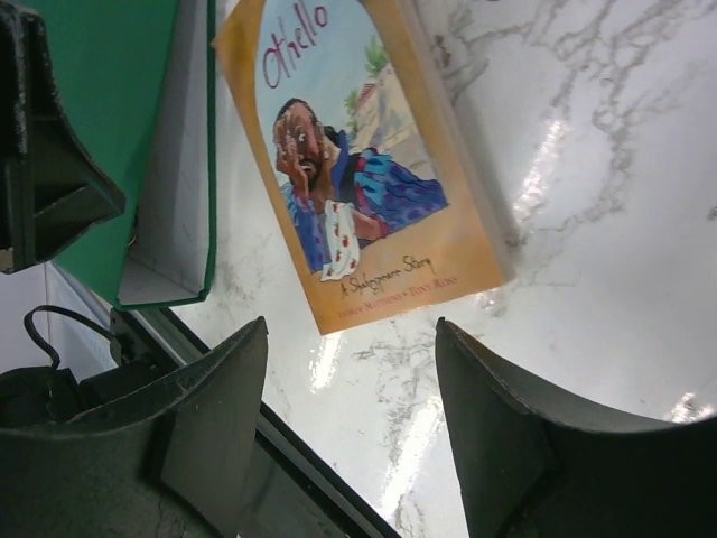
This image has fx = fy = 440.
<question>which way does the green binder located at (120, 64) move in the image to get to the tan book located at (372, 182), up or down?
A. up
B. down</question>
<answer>B.</answer>
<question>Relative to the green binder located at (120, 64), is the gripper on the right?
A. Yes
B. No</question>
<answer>A.</answer>
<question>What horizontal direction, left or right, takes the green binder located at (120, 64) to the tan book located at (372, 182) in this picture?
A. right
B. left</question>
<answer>A.</answer>
